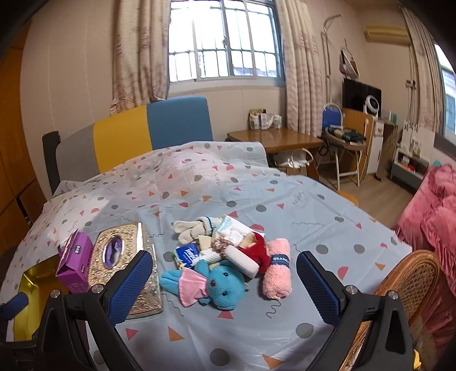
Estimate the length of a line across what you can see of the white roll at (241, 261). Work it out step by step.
True span ≈ 6.3 cm
Opposite edges: (224, 249), (257, 273)
Apparent span = √((257 − 224)² + (273 − 249)²) = 41 px
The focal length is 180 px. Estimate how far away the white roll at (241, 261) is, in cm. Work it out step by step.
Depth = focal length × true span ÷ apparent span = 180 × 6.3 ÷ 41 = 27.7 cm
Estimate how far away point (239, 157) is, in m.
0.862
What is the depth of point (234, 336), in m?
0.219
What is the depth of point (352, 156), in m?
1.535
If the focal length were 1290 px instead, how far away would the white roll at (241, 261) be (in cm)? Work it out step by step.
Depth = focal length × true span ÷ apparent span = 1290 × 6.3 ÷ 41 = 198.2 cm
